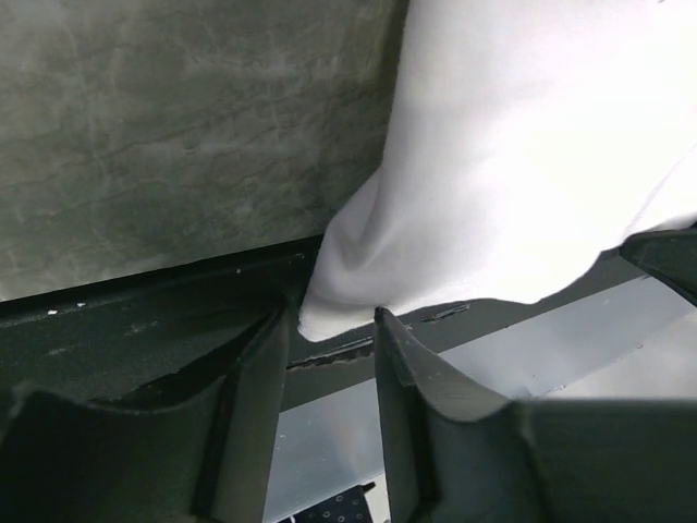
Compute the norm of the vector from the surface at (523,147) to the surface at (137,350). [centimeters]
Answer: 12.9 cm
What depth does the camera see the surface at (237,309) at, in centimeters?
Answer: 13.8 cm
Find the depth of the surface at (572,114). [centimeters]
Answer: 11.8 cm
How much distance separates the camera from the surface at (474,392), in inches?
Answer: 3.0 in
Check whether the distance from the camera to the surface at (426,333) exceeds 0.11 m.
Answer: yes
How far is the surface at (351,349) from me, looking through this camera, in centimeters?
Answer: 19.0 cm
